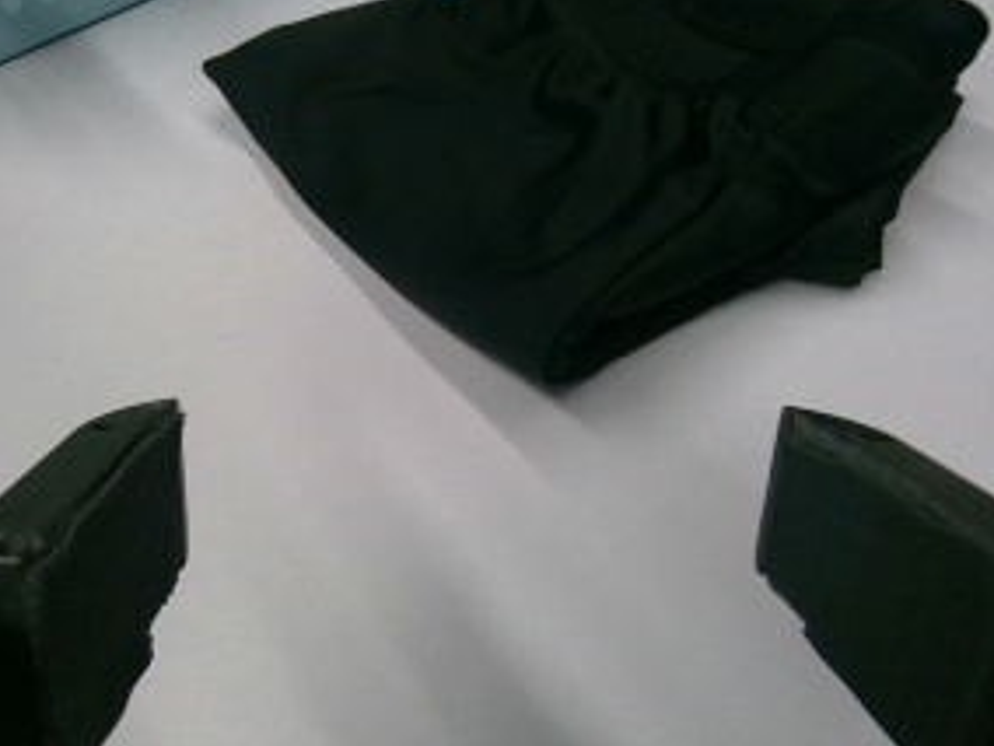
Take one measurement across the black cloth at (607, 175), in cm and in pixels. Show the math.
Real size: about 18.5 cm
Endpoints: (288, 175), (911, 175)
Size in pixels = 911 - 288 = 623 px
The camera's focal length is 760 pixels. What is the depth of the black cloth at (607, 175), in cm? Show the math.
Distance from the camera = focal length * real size / size in pixels = 760 * 18.5 / 623 = 22.6 cm
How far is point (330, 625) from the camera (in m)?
0.17
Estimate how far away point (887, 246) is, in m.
0.22
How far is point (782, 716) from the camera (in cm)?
14.9
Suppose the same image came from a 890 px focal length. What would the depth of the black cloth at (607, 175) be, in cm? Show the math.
Distance from the camera = focal length * real size / size in pixels = 890 * 18.5 / 623 = 26.4 cm
